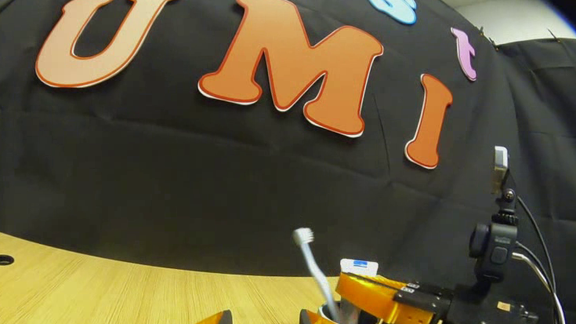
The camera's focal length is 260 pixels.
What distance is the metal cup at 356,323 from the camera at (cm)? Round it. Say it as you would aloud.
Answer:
Twenty-six centimetres
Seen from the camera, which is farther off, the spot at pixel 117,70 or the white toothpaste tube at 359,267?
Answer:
The spot at pixel 117,70
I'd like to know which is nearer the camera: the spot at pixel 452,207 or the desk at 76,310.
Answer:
The desk at 76,310
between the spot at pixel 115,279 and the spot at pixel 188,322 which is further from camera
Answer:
The spot at pixel 115,279
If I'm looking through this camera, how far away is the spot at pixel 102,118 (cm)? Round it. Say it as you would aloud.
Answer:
Thirty-six centimetres
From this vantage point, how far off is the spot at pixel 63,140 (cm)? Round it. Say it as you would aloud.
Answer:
Thirty-three centimetres
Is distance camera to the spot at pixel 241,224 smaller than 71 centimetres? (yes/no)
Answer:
Yes
